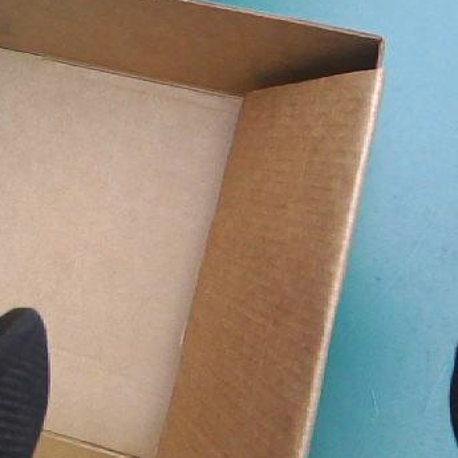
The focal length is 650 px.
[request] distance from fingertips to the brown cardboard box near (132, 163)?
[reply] around 22.2cm
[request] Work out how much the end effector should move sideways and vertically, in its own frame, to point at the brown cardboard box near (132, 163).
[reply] left: 5.9cm, then down: 3.4cm
